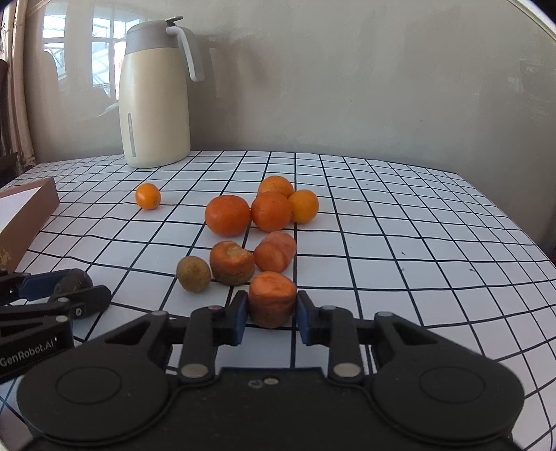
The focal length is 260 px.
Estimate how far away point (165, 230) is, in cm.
25.5
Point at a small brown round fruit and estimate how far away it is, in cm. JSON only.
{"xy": [191, 271], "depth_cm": 17.2}
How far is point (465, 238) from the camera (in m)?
0.255
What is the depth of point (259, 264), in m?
0.198
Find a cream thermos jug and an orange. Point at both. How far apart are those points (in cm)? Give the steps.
Cream thermos jug: pixel (153, 86), depth ≈ 34.3 cm
Orange: pixel (226, 213), depth ≈ 22.9 cm
Difference in the image plane ≈ 27.3 cm
Depth difference = 34.3 − 22.9 = 11.4 cm
Distance = √(difference in the image plane² + depth difference²) = √(27.3² + 11.4²) = 29.6 cm
